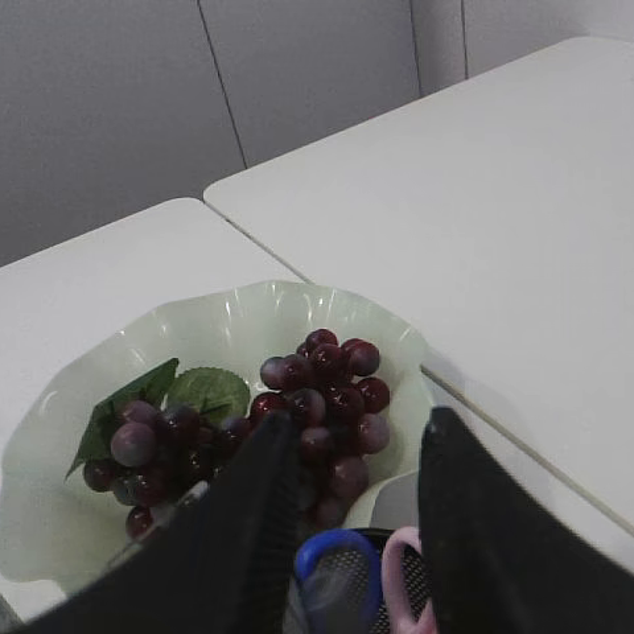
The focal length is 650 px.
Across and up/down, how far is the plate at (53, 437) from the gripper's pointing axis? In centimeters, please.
Move 15.6 centimeters to the left and 14.0 centimeters down.

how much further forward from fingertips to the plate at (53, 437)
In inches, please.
It's 7.3 inches.

